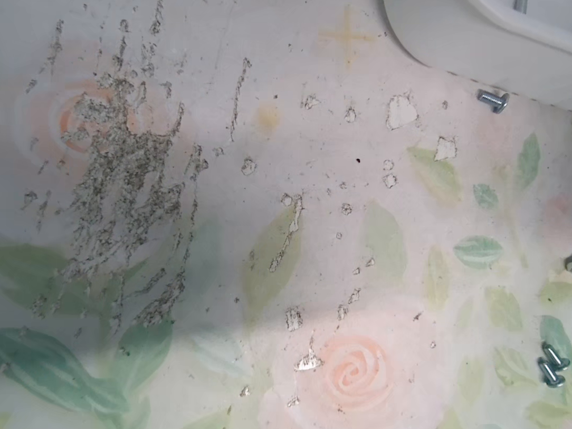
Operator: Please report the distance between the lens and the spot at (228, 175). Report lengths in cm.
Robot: ~18.5 centimeters
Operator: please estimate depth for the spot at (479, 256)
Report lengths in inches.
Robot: ~8.5 inches
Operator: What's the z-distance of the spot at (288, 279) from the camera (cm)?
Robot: ~18.9 centimeters
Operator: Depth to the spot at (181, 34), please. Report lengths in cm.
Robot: ~18.3 centimeters
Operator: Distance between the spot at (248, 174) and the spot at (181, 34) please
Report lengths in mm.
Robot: ~71 millimeters
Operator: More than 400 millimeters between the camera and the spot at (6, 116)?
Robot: nope
